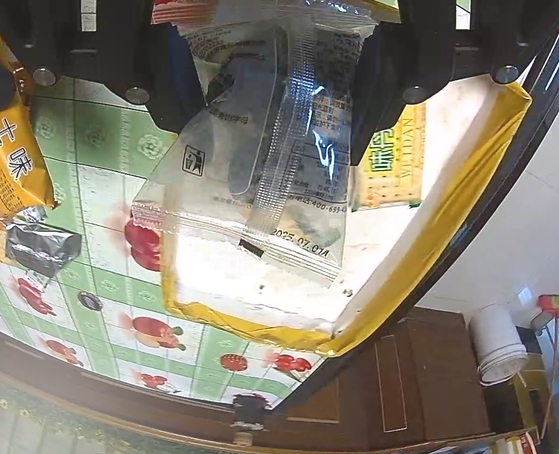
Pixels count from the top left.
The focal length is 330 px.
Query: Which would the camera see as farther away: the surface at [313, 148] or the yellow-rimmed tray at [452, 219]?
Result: The yellow-rimmed tray at [452, 219] is further.
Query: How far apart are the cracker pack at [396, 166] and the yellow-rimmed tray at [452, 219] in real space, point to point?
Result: Somewhere around 5.4 cm.
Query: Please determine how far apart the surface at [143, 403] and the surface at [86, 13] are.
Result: About 126.1 cm apart.
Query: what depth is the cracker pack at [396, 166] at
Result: Maybe 20.0 cm.
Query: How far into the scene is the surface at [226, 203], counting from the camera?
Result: Depth: 9.6 cm.
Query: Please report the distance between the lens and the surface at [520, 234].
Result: Maybe 119.6 cm.
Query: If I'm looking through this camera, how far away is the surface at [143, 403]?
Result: It's 103.8 cm away.
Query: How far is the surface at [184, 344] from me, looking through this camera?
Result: Around 41.4 cm.
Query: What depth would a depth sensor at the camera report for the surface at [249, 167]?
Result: Around 9.3 cm.
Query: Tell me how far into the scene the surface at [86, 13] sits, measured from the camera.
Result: Maybe 15.3 cm.
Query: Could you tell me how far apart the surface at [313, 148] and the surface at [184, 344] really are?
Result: About 39.2 cm apart.
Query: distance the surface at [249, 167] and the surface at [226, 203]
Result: My estimate is 1.3 cm.
